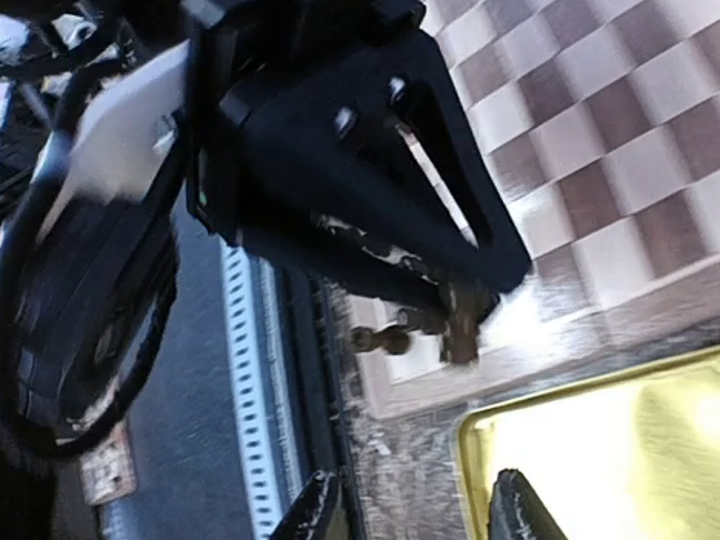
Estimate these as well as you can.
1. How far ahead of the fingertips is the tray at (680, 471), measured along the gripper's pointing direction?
0.071m
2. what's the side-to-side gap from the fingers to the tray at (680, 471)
0.119m to the right
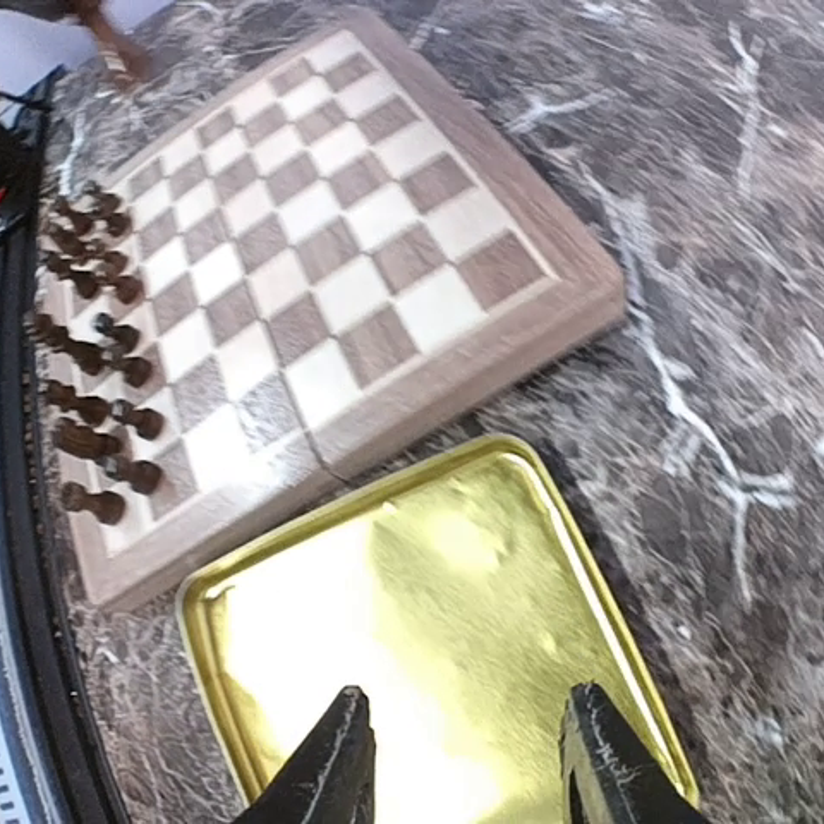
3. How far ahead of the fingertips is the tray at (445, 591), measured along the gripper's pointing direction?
0.113m
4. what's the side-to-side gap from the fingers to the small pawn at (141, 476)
0.148m to the left
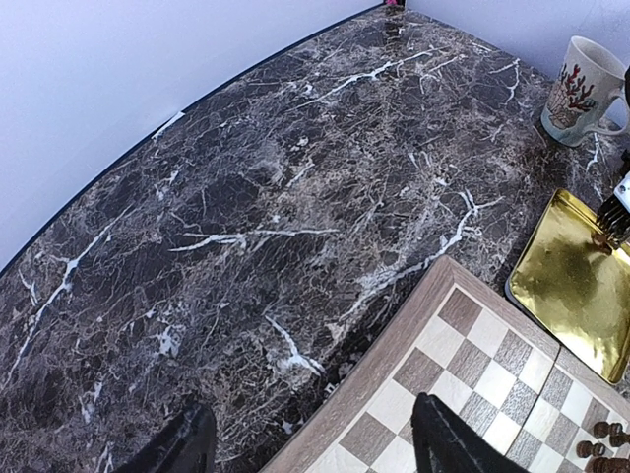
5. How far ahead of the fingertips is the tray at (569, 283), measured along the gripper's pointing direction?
0.174m
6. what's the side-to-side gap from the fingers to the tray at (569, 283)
0.272m to the right
